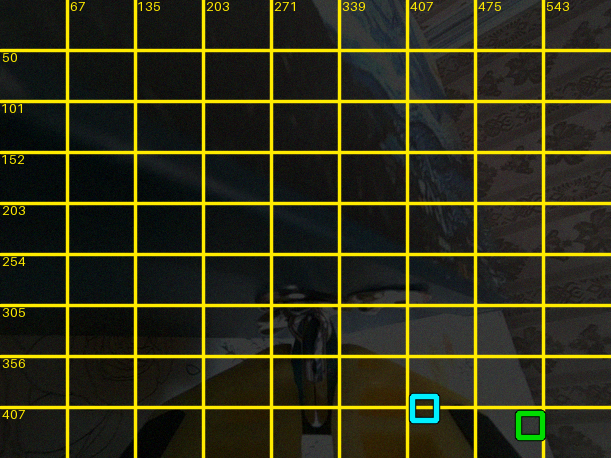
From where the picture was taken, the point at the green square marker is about 446 mm away.
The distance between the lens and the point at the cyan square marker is 64 mm.
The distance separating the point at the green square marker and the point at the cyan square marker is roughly 500 mm.
